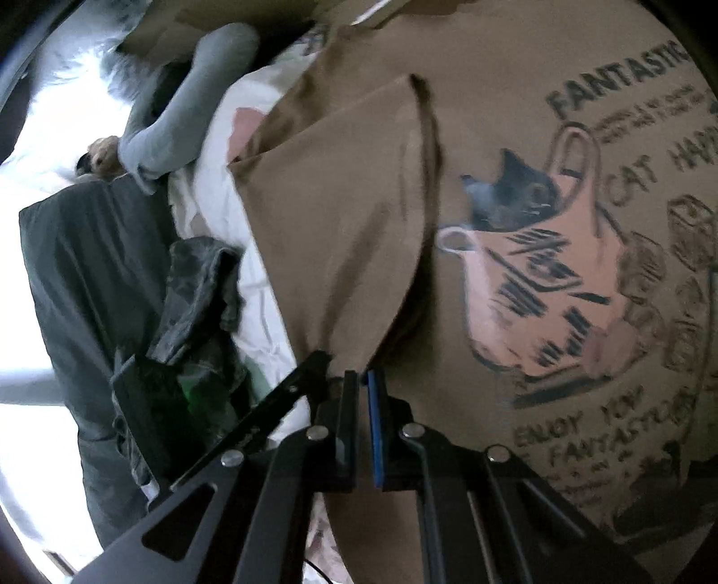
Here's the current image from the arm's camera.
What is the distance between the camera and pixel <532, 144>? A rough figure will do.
It's about 0.09 m away.
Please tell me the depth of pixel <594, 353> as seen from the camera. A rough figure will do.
Depth: 0.08 m.
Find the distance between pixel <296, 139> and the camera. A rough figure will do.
The camera is 0.19 m from pixel <296, 139>.
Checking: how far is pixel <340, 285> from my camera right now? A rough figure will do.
Around 0.16 m.
